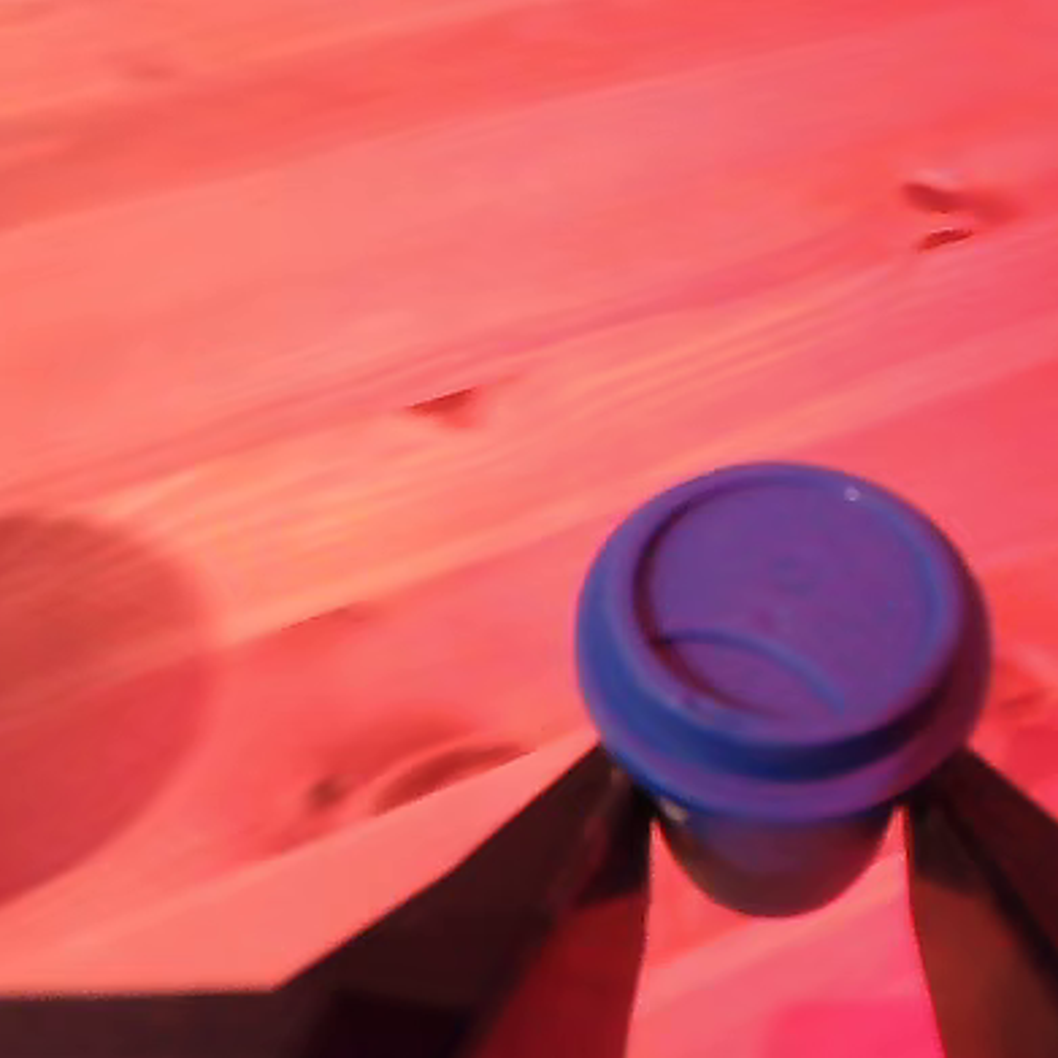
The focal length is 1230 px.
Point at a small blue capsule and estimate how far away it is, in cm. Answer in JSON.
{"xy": [783, 648], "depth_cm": 9.8}
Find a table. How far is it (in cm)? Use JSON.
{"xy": [255, 228], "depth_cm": 31.7}
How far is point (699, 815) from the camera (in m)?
0.097
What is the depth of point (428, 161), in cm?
33.6
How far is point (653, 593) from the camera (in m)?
0.101
